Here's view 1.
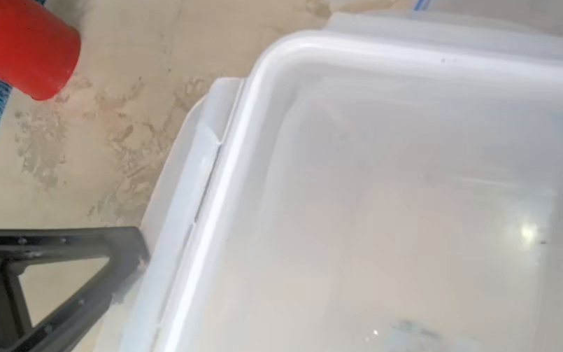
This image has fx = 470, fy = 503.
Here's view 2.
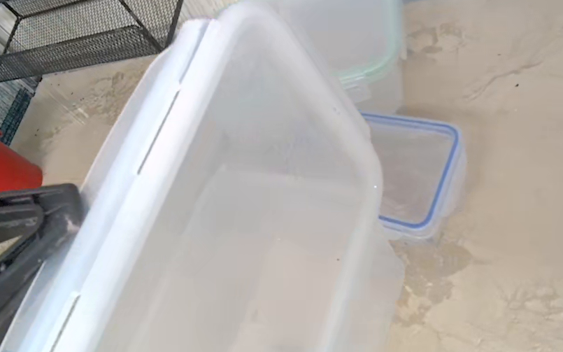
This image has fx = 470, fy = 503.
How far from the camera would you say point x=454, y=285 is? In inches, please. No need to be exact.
14 inches

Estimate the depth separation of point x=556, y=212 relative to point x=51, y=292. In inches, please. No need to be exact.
8 inches

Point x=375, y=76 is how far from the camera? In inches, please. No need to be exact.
16 inches

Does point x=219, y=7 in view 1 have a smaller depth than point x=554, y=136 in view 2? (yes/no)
no

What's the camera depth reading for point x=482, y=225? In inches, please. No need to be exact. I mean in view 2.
15 inches

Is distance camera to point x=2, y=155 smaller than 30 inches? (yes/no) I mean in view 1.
yes

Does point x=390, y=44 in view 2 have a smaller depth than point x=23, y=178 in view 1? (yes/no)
yes

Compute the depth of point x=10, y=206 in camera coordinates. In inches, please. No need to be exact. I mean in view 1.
20 inches

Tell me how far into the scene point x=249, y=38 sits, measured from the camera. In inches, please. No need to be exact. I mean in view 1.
17 inches

